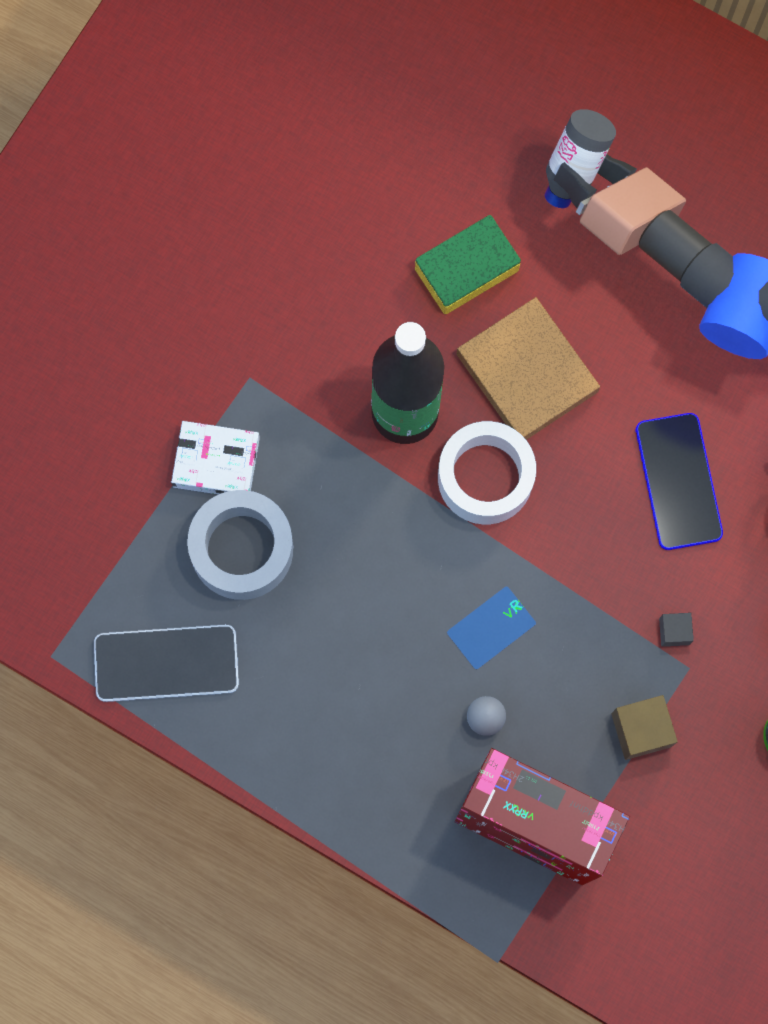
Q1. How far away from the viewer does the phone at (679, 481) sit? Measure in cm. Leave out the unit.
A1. 254

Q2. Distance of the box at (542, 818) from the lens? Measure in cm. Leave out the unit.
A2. 226

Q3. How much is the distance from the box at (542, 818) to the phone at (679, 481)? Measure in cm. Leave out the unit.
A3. 47

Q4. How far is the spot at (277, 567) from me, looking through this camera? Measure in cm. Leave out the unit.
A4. 247

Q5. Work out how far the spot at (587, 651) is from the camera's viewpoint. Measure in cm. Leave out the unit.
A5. 251

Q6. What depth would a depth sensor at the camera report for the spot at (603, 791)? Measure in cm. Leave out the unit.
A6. 247

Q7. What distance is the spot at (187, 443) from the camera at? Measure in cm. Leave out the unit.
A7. 252

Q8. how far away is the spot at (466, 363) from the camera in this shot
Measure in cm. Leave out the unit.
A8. 255

